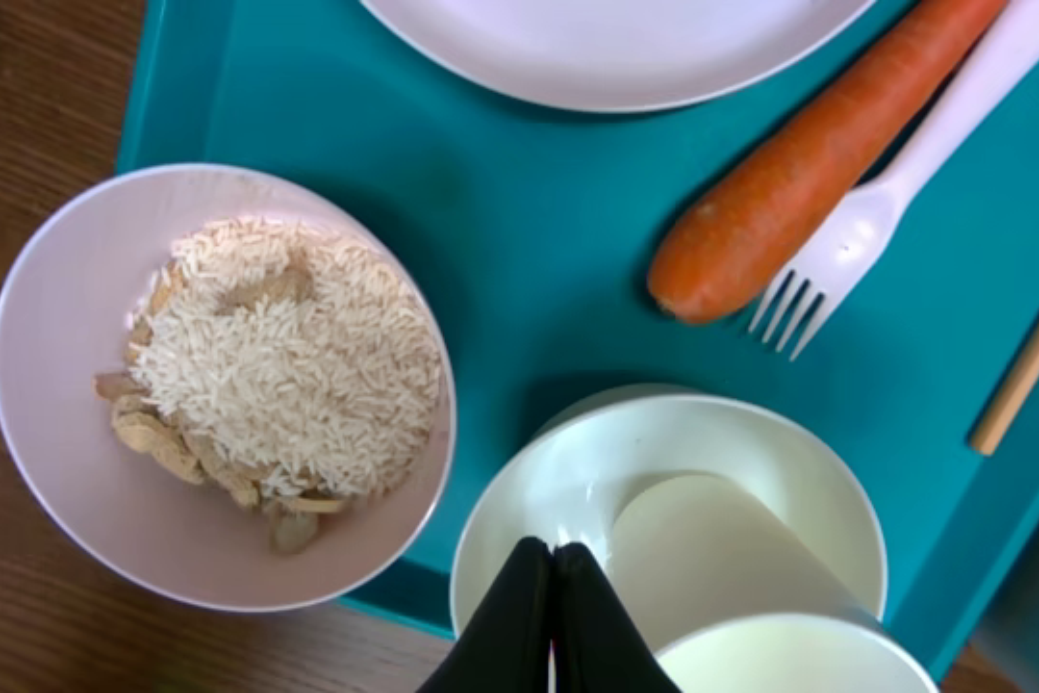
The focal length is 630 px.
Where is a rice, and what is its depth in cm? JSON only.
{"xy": [303, 378], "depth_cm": 17.9}
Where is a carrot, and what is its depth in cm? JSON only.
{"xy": [751, 222], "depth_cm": 16.6}
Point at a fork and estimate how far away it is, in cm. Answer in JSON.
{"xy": [818, 276], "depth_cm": 18.9}
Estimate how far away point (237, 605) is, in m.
0.171
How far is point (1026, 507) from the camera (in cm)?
19.8
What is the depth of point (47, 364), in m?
0.165
